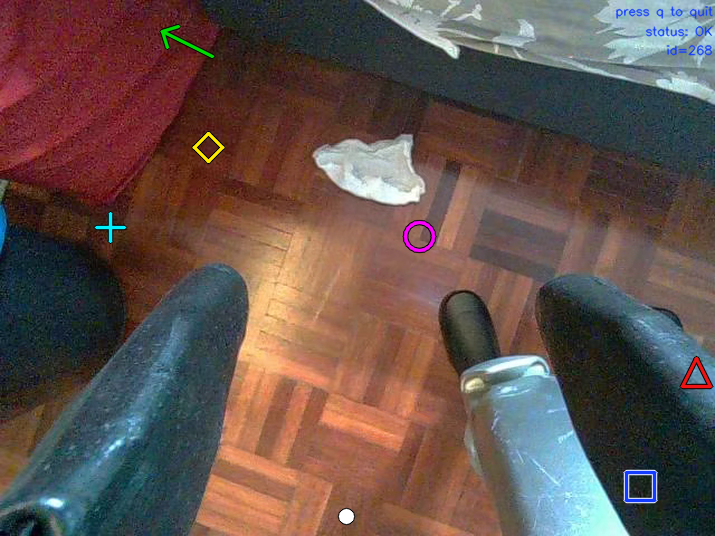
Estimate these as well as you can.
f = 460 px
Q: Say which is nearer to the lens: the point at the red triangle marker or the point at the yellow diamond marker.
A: I'd say the point at the red triangle marker.
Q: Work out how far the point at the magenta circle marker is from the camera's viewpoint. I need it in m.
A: The point at the magenta circle marker sits about 0.679 metres away.
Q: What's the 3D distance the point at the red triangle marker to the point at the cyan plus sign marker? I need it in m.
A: Estimated: 0.788 metres.
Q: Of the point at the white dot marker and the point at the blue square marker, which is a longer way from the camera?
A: That would be the point at the white dot marker.
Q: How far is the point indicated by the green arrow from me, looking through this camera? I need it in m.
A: Maybe 0.586 metres.
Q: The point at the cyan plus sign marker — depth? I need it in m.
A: 0.711 metres, roughly.
